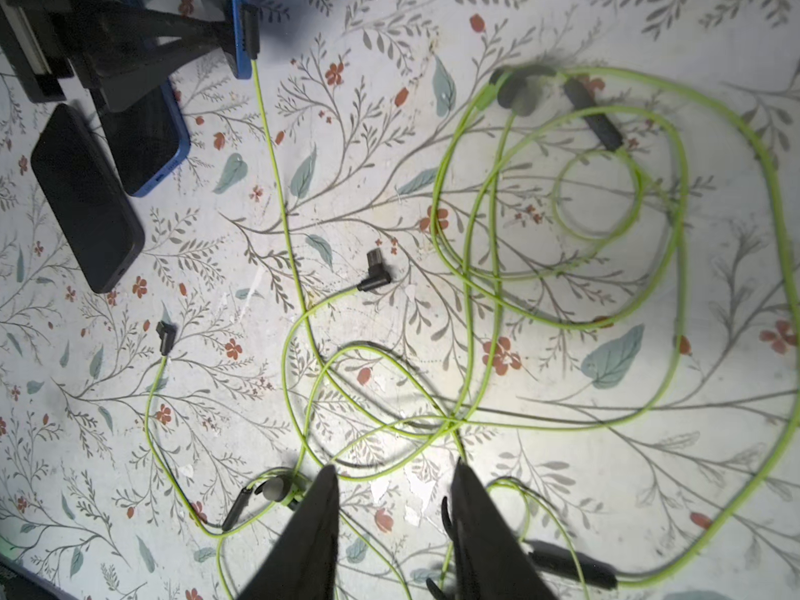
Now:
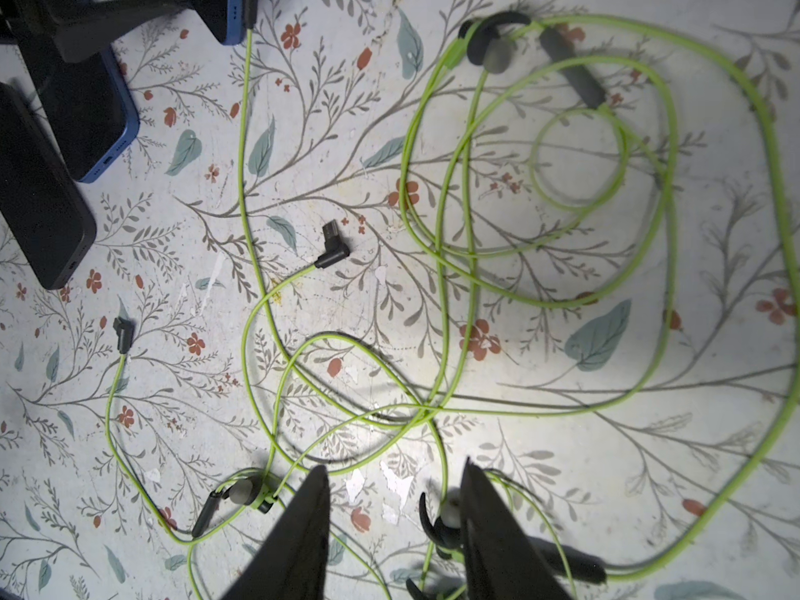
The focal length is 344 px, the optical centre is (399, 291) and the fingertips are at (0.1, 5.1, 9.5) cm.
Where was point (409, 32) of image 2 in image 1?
[444, 76]
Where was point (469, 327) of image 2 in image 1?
[493, 344]
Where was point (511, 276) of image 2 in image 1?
[533, 299]
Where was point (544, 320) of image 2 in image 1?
[562, 340]
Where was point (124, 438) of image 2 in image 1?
[161, 434]
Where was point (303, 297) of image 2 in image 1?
[336, 309]
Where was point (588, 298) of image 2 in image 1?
[603, 321]
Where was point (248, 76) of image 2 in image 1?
[293, 107]
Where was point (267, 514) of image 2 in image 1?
[294, 511]
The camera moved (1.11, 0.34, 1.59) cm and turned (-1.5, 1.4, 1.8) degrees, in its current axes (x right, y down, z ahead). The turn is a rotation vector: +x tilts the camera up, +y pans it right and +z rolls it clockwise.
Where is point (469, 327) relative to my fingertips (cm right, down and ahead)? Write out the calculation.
Match in image 1: (493, 344)
Lens distortion: small
Without the rotation = (493, 344) rotated by (1.5, -1.4, -1.8) degrees = (485, 332)
Disparity in x = 485 - 469 = 16 px
Pixels from centre = 485 - 399 = 86 px
Depth = (focal length * move right - pixels from centre * move ahead) / disparity = (344 * 1.11 - 86 * 1.59) / 16 = (381.84 - 136.74) / 16 = 245.1 / 16 = 15.3 cm
Right of the camera = (x - centre x) * depth / focal length = (469 - 399) * 15.3 / 344 = 3.1 cm
Down from the camera = (y - centre y) * depth / focal length = (327 - 291) * 15.3 / 344 = 1.6 cm
From the fingertips = (right, down, depth) - fingertips = (3.1, 1.6, 15.3) - (0.1, 5.1, 9.5) = (3.0, -3.5, 5.8) cm
Between the fingers? no
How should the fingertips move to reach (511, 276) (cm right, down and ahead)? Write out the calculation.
Match in image 1: (533, 299)
Lens distortion: small
Without the rotation = (533, 299) rotated by (1.5, -1.4, -1.8) degrees = (523, 286)
Disparity in x = 523 - 511 = 12 px
Pixels from centre = 523 - 399 = 124 px
Depth = (focal length * move right - pixels from centre * move ahead) / disparity = (344 * 1.11 - 124 * 1.59) / 12 = (381.84 - 197.16) / 12 = 184.68 / 12 = 15.4 cm
Right of the camera = (x - centre x) * depth / focal length = (511 - 399) * 15.4 / 344 = 5.0 cm
Down from the camera = (y - centre y) * depth / focal length = (276 - 291) * 15.4 / 344 = -0.7 cm
From the fingertips = (right, down, depth) - fingertips = (5.0, -0.7, 15.4) - (0.1, 5.1, 9.5) = (4.9, -5.8, 5.9) cm
Between the fingers? no
